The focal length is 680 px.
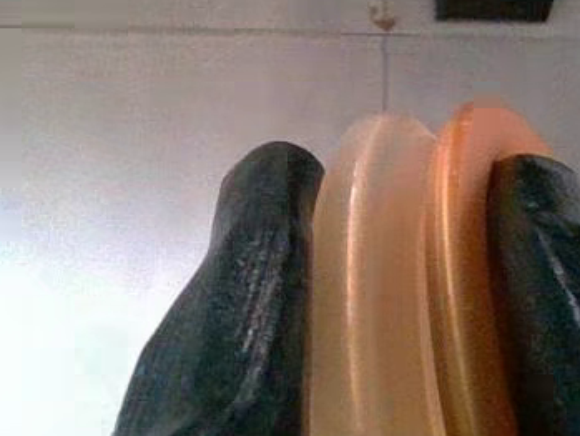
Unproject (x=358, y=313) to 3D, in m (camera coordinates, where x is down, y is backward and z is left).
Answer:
(0.011, -0.079, -0.008)

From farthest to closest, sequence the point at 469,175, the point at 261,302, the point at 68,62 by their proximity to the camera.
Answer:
the point at 68,62, the point at 469,175, the point at 261,302

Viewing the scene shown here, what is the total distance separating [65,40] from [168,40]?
0.090 m

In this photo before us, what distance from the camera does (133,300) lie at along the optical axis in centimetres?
64.6

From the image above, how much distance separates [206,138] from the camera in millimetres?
638

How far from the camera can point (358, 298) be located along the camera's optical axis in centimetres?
7.9

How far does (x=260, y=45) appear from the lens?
63.5 centimetres

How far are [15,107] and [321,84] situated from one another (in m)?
0.275

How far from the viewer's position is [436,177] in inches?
3.48

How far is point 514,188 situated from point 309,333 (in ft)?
0.102

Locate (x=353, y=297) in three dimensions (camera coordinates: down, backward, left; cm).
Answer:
(0.9, -8.0, -0.7)

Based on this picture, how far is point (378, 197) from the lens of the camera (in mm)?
88

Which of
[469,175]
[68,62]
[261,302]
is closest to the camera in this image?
[261,302]

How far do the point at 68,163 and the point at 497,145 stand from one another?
58.0cm

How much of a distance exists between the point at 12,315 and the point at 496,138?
24.34 inches

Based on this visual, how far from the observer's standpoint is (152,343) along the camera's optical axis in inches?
2.63

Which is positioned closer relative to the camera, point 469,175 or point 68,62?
point 469,175

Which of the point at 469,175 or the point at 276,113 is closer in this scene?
the point at 469,175

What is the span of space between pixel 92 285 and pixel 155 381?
605 mm

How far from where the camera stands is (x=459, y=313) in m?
0.076

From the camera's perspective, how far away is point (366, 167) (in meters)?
0.090

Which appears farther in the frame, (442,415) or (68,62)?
(68,62)

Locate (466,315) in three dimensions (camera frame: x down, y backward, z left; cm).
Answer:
(1.1, -7.5, -2.0)
